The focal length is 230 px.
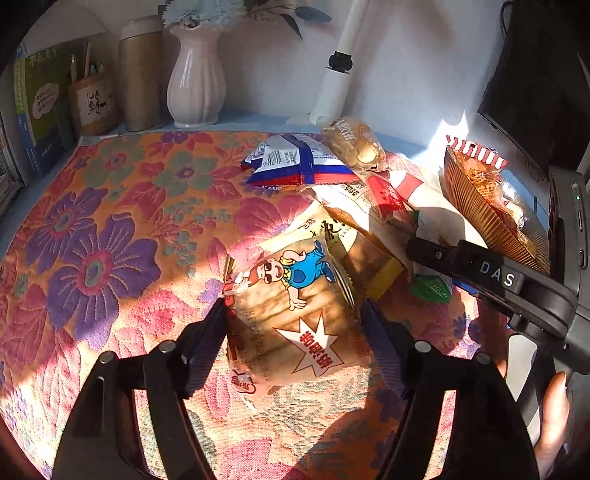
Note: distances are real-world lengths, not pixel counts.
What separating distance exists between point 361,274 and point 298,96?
363 mm

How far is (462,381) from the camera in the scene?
5.1 cm

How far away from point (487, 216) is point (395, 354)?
0.209 meters

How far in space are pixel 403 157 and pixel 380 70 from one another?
19.6 centimetres

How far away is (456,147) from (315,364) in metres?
0.344

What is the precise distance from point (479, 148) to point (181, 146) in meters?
0.395

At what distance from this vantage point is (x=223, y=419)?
0.095 meters

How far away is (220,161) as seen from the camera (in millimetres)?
238

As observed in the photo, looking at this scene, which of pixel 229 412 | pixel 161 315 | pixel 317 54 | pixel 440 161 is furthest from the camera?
pixel 440 161

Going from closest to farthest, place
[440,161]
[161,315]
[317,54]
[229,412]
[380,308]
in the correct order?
[229,412], [161,315], [380,308], [317,54], [440,161]

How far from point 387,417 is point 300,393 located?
6.2 cm

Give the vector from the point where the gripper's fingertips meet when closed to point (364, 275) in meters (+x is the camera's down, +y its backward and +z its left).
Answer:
(-0.012, -0.027, -0.050)

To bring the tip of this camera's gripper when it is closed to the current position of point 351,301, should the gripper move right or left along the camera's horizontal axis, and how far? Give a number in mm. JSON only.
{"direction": "right", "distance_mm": 29}

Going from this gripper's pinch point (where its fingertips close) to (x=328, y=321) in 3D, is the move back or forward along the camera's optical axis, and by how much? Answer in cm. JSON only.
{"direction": "back", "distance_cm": 2.8}

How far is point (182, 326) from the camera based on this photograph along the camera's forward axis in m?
0.124

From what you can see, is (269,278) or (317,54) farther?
(317,54)

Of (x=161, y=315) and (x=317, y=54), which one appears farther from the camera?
(x=317, y=54)

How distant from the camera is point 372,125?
1.395 feet

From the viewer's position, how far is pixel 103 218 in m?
0.157

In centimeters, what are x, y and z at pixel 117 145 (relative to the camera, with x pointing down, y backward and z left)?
(-13.8, -22.6, 25.1)

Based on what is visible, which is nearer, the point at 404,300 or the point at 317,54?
the point at 404,300

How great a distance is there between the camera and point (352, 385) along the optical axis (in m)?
0.121

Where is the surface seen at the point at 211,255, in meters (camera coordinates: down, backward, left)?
(0.009, -0.162, 0.063)

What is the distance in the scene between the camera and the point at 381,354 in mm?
82

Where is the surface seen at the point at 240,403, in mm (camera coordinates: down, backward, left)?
(91, -104, 31)

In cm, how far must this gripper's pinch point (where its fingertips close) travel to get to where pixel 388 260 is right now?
8.4

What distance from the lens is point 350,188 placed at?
0.193 meters
